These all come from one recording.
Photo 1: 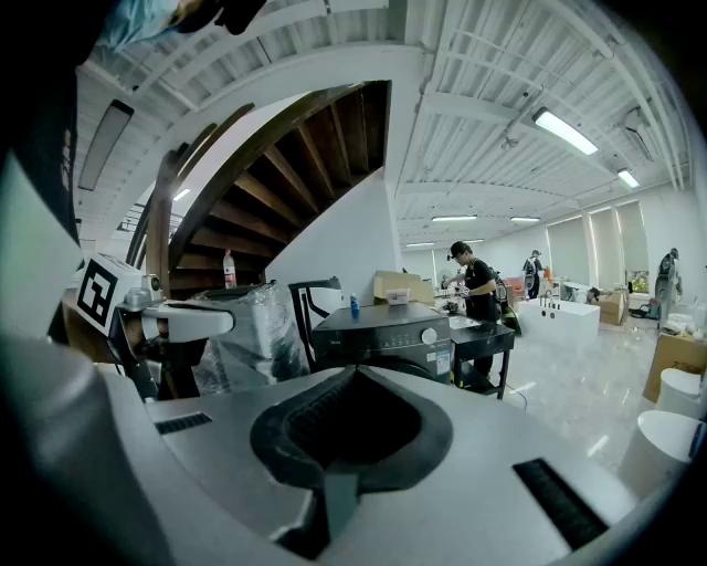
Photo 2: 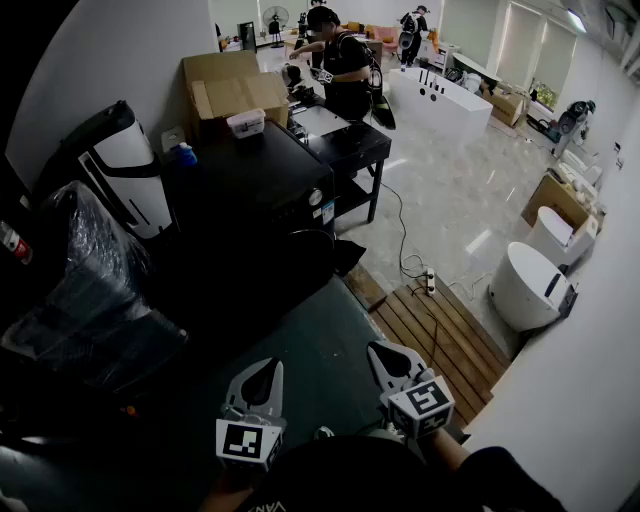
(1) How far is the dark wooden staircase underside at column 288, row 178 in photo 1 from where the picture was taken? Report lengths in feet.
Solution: The dark wooden staircase underside at column 288, row 178 in photo 1 sits about 3.9 ft away.
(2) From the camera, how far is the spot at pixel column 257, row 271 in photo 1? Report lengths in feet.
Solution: It's 6.7 ft away.
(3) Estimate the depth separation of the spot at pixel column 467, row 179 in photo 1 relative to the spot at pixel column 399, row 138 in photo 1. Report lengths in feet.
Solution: 3.5 ft behind.
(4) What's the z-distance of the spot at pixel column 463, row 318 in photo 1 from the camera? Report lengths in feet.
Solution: The spot at pixel column 463, row 318 in photo 1 sits about 4.9 ft away.
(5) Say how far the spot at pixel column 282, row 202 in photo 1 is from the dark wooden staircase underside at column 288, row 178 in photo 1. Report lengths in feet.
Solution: My estimate is 1.3 ft.
